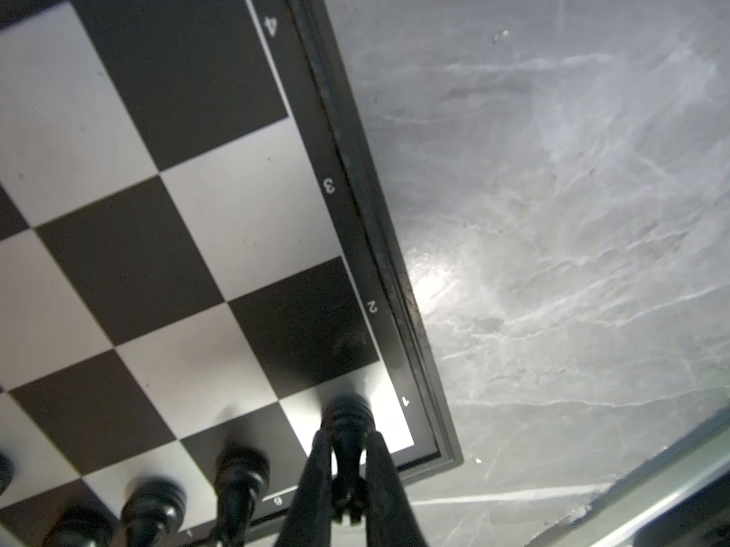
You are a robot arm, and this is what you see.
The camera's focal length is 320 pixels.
| est. distance the spot at (x=115, y=341) to the spot at (x=627, y=448) (mm) | 218 |
| the spot at (x=528, y=485) depth value (mm) | 160 |
| greater camera distance (the spot at (x=500, y=538), the spot at (x=146, y=247)) | spot at (x=500, y=538) |
| sensor-to-spot at (x=627, y=448) distance (mm) | 160 |
| depth of the spot at (x=115, y=341) (mm) | 89 |
| estimated depth of the spot at (x=579, y=230) (mm) | 120 |
| the spot at (x=261, y=89) depth from viewpoint (mm) | 74 |
